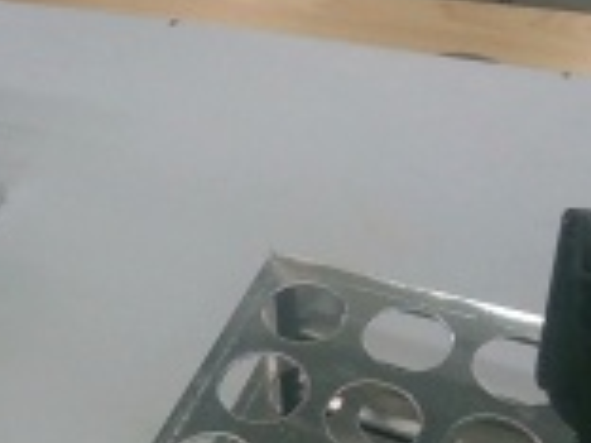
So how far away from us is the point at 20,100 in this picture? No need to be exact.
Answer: I'd estimate 16 inches.
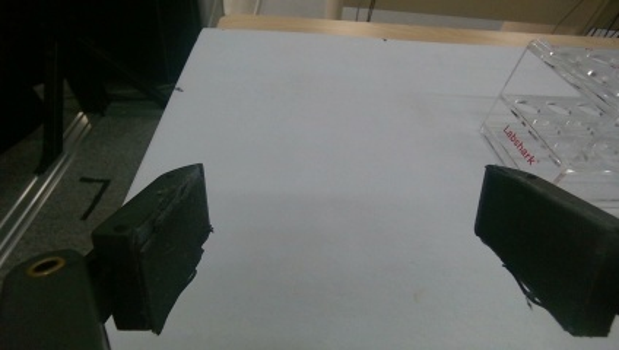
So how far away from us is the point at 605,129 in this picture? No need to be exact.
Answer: I'd estimate 6 inches.
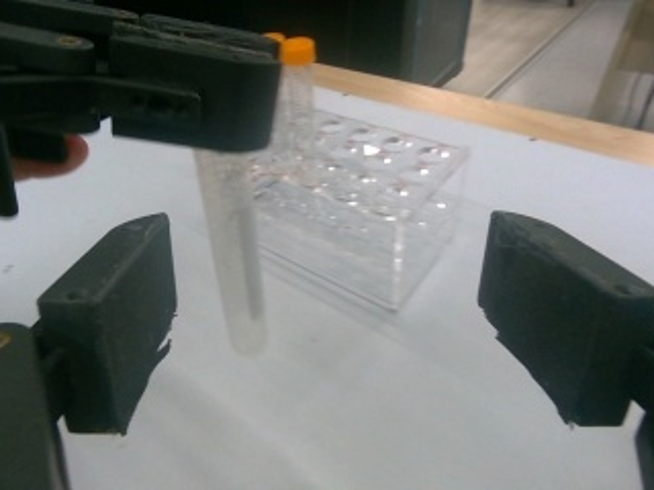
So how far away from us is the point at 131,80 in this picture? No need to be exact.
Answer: I'd estimate 4 inches.
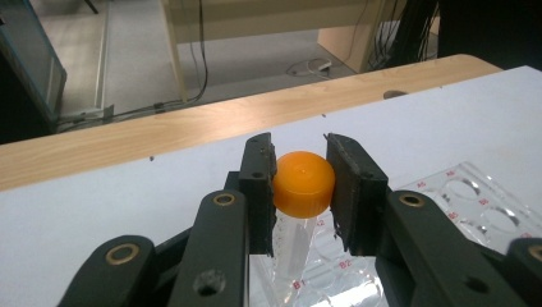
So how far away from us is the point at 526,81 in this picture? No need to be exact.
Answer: I'd estimate 17 inches.
